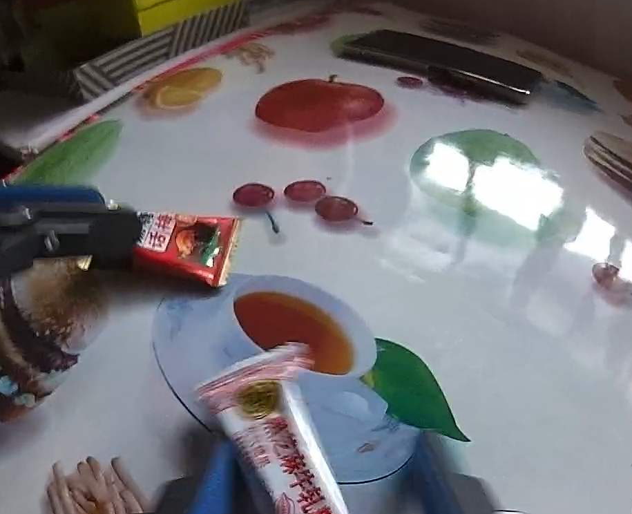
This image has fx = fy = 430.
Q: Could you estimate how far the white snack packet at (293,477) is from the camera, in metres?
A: In this image, the depth of the white snack packet at (293,477) is roughly 0.095 metres.
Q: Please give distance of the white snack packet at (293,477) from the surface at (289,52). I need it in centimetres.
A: The distance from the white snack packet at (293,477) to the surface at (289,52) is 34.7 centimetres.
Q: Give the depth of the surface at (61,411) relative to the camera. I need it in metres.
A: The camera sees the surface at (61,411) at a depth of 0.131 metres.
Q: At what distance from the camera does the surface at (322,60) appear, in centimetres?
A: The distance from the camera to the surface at (322,60) is 33.0 centimetres.
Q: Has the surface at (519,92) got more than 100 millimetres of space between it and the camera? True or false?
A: True.
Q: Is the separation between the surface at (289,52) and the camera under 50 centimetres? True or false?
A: True.
